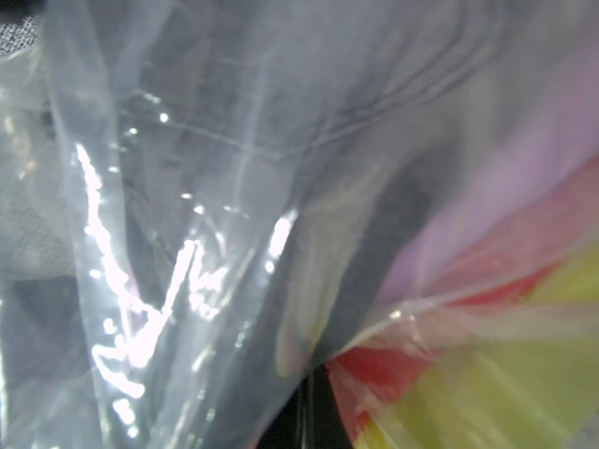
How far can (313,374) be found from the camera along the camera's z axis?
0.079 meters

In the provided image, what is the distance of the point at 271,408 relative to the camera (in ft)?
0.225

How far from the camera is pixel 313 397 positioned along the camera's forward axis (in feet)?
0.231

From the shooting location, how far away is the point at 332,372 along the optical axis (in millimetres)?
118

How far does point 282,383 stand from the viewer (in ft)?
0.263

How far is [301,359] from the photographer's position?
0.294 ft

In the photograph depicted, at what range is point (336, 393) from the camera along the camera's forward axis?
0.408 ft
